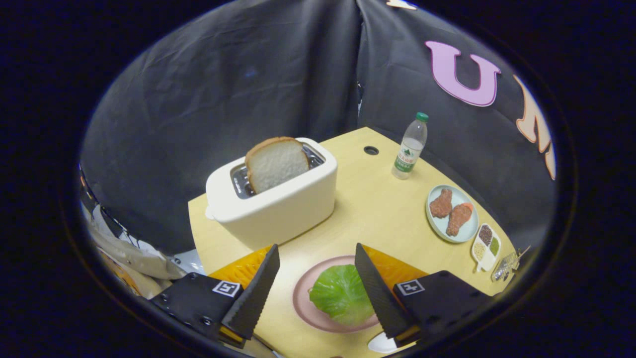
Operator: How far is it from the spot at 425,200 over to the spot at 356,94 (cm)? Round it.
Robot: Around 61 centimetres.
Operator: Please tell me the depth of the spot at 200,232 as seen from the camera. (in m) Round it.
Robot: About 0.31 metres from the camera.
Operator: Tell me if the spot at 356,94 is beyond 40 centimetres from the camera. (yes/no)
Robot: yes
